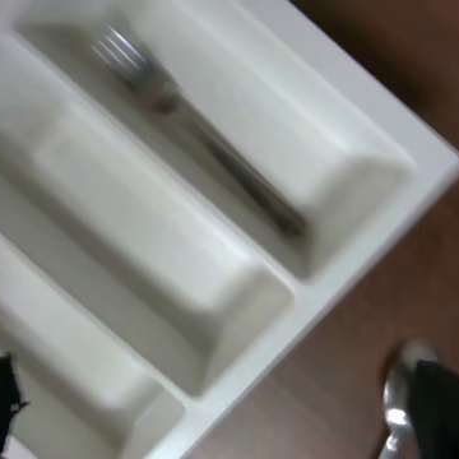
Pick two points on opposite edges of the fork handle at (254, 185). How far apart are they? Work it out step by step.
Physical size ~ 12.9 cm
Edges: (177, 102), (301, 235)
Size in pixels = sqrt((301 - 177)**2 + (235 - 102)**2) = 182 px
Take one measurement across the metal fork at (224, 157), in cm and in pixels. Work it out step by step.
Physical size ~ 20.0 cm
Edges: (102, 35), (302, 235)
Size in pixels = sqrt((302 - 102)**2 + (235 - 35)**2) = 283 px
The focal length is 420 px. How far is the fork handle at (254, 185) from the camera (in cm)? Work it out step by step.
Depth = focal length * physical size / size in pixels = 420 * 12.9 / 182 = 29.8 cm
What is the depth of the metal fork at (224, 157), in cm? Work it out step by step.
Depth = focal length * physical size / size in pixels = 420 * 20.0 / 283 = 29.7 cm
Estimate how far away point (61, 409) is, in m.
0.318
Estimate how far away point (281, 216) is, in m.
0.294
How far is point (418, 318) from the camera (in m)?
0.297
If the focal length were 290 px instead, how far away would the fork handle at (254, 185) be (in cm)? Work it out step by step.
Depth = focal length * physical size / size in pixels = 290 * 12.9 / 182 = 20.6 cm
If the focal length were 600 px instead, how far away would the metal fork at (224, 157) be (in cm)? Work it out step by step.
Depth = focal length * physical size / size in pixels = 600 * 20.0 / 283 = 42.4 cm
